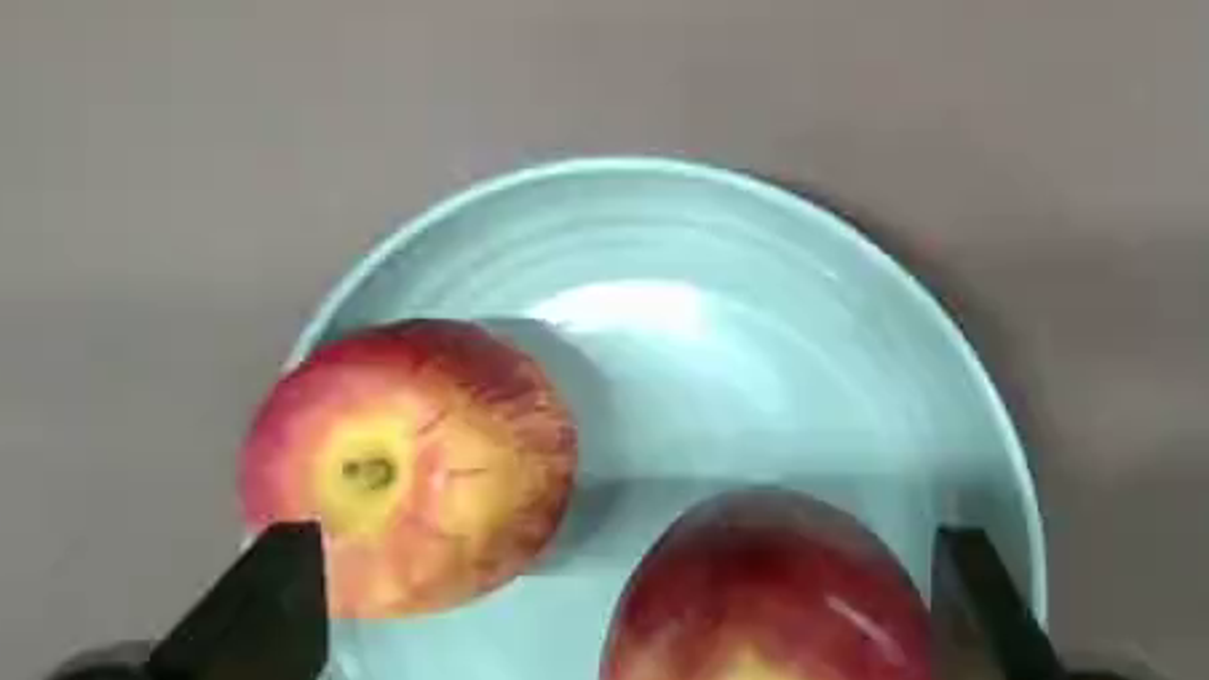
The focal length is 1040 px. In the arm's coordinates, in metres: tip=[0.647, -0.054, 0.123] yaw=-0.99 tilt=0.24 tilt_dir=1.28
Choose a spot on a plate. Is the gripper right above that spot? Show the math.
Plate: at (728, 338)
Spot straight below the gripper: (735, 425)
Error right in the image: about -0.002 m
Error up in the image: about 0.023 m
Image right, in the arm's axes = (cos(yaw), sin(yaw)) = (cos(-0.99), sin(-0.99)) = (0.549, -0.836)
Image up, in the arm's axes = (-sin(yaw), cos(yaw)) = (0.836, 0.549)
Move = error right * image right + error up * image up = -0.002 * (0.549, -0.836) + 0.023 * (0.836, 0.549) = (0.018, 0.014) m
New position = tip + move = (0.647, -0.054) + (0.018, 0.014) = (0.665, -0.040) m
Length of the move = sqrt(0.018^2 + 0.014^2) = 0.023 m
Lined up (within 0.02 m)? 0.023 >= 0.02, so no
